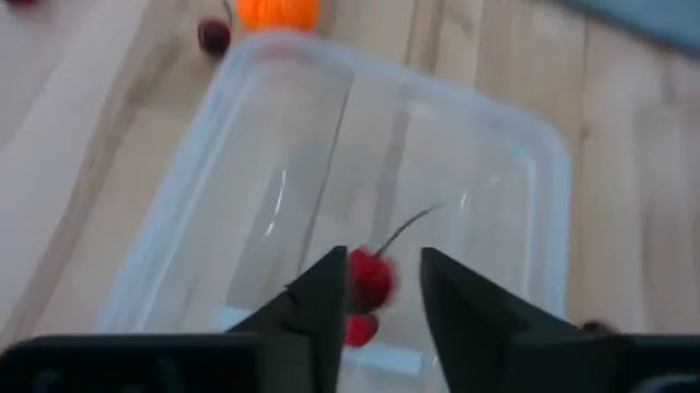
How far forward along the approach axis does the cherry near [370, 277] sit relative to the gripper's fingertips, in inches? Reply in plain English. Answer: The gripper's remaining advance to be level with the cherry near [370, 277] is 0.3 inches.
